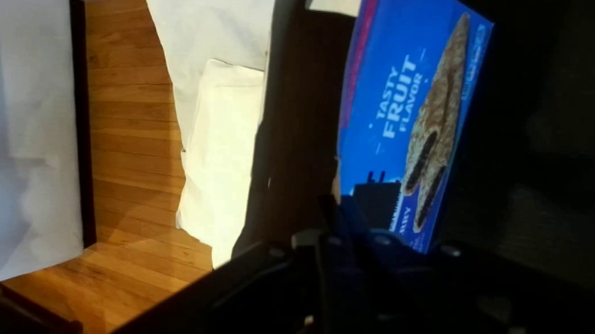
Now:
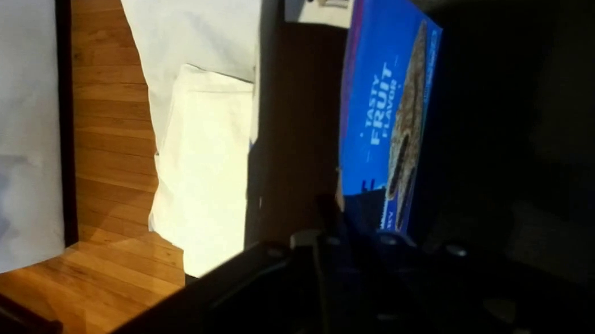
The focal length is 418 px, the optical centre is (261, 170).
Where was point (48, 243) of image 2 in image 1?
[67, 244]
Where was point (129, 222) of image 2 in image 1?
[146, 222]
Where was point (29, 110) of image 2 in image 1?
[47, 113]
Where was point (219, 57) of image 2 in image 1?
[246, 51]
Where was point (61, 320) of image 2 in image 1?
[80, 320]
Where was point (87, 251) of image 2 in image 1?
[105, 252]
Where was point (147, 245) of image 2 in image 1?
[165, 245]
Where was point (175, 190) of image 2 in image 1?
[203, 187]
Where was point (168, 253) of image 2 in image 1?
[186, 252]
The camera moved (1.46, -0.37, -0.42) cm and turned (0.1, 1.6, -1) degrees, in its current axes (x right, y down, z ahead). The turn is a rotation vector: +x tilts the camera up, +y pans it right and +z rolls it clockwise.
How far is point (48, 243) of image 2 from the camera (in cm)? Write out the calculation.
In image 1: (67, 244)
Lens distortion: small
With the camera's turn undone = (67, 244) rotated by (-0.1, -1.6, 1) degrees = (51, 242)
Parallax in x = 51 - 48 = 3 px, too small to triangulate
Depth: about 168.1 cm
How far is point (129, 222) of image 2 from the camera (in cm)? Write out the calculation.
In image 1: (146, 222)
Lens distortion: small
With the camera's turn undone = (146, 222) rotated by (-0.1, -1.6, 1) degrees = (132, 221)
Parallax in x = 132 - 129 = 3 px, too small to triangulate
Depth: about 160.9 cm
